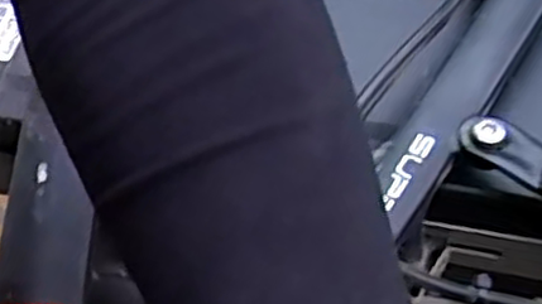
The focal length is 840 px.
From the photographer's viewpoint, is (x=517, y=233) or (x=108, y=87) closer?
(x=108, y=87)

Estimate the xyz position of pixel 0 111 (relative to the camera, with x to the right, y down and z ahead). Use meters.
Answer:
(-0.133, -0.020, 0.399)

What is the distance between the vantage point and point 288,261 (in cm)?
17.9

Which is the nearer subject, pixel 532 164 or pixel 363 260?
pixel 363 260

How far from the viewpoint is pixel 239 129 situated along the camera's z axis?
0.18 m

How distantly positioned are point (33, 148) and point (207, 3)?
187 millimetres

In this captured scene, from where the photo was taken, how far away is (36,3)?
0.722 ft

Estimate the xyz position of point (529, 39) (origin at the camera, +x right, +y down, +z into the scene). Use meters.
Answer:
(0.110, -0.049, 0.377)

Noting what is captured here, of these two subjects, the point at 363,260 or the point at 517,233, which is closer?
the point at 363,260

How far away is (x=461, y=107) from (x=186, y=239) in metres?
0.18

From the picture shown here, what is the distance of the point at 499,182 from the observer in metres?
0.34

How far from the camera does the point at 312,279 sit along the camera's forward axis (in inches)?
7.01

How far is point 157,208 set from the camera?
0.20 m

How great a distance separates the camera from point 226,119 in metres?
0.19

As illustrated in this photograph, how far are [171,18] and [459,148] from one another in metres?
0.17

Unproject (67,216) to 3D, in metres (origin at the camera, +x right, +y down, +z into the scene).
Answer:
(-0.081, 0.026, 0.328)

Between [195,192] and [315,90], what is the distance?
1.43 inches

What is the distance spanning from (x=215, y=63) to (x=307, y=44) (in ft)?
0.08

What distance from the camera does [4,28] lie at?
1.386 ft

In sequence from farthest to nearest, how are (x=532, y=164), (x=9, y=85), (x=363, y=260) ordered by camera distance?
(x=9, y=85) > (x=532, y=164) > (x=363, y=260)

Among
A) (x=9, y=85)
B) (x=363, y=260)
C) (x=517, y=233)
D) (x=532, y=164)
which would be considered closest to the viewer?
(x=363, y=260)

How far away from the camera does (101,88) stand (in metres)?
0.20

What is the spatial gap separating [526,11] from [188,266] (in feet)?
0.78
